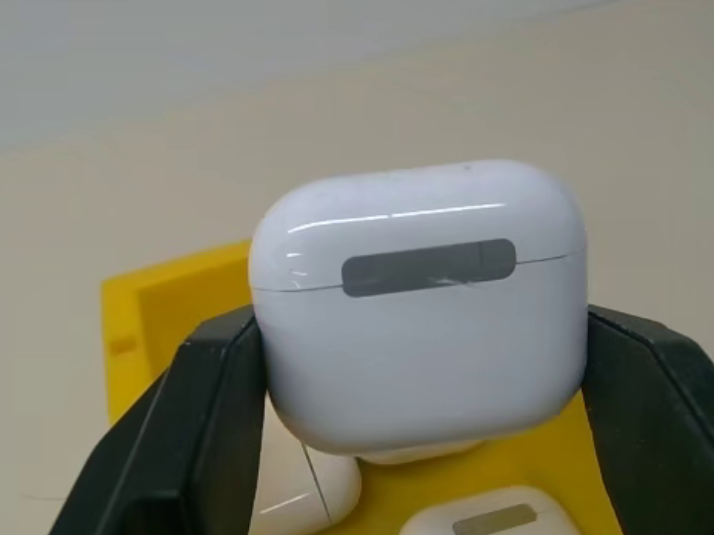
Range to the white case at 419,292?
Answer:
85 mm.
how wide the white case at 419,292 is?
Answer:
48 mm.
